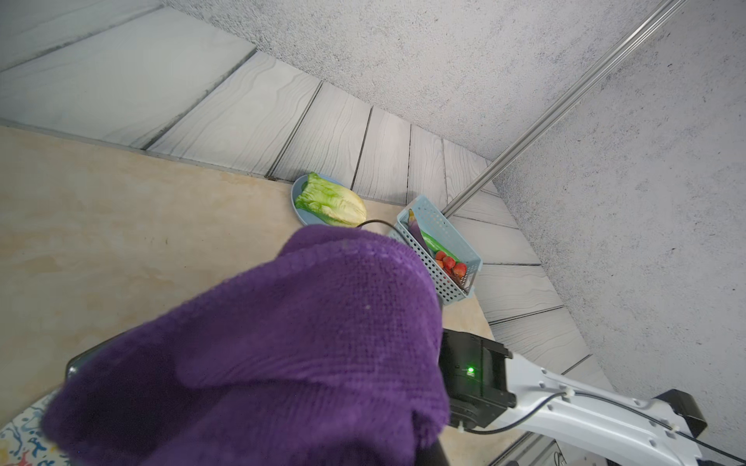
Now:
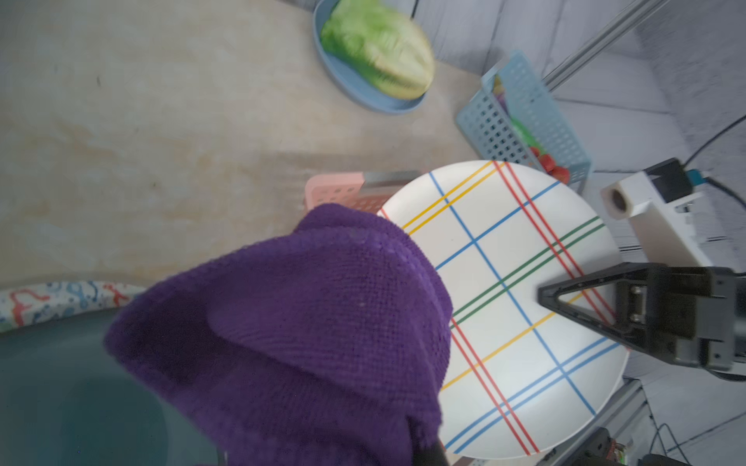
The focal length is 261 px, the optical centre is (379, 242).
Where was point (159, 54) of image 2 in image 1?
[200, 222]
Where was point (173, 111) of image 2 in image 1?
[206, 253]
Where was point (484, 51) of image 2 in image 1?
[403, 193]
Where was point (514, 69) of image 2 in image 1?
[421, 205]
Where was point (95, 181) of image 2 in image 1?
[160, 299]
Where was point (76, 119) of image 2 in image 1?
[154, 264]
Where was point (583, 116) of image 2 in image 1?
[472, 230]
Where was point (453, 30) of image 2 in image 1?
[380, 185]
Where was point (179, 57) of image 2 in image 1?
[211, 221]
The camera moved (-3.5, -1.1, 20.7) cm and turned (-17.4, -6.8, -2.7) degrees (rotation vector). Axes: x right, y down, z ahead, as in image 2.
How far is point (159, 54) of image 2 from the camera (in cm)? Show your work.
In image 1: (200, 222)
Lens distortion: small, but non-square pixels can throw off triangulation
Estimated depth ≈ 27.8 cm
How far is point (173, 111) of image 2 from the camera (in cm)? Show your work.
In image 1: (206, 253)
Lens distortion: small
With the camera's turn undone = (206, 253) rotated by (17.4, 6.8, 2.7) degrees = (244, 167)
Parallax in x = 244 - 173 = 71 px
Pixels from centre = 244 - 379 = -135 px
Depth = (focal length · move right - pixels from centre · move ahead) / parallax = (261 · (-3.5) - (-135) · 20.7) / 71 = (-913.5 - (-2794.5)) / 71 = 1881 / 71 = 26.5 cm
